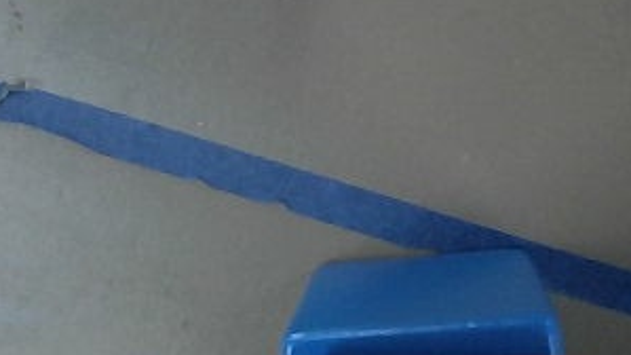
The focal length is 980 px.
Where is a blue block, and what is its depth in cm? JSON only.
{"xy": [477, 305], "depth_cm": 17.9}
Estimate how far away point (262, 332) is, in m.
0.225
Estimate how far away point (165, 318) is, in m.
0.226
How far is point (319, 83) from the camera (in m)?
0.211
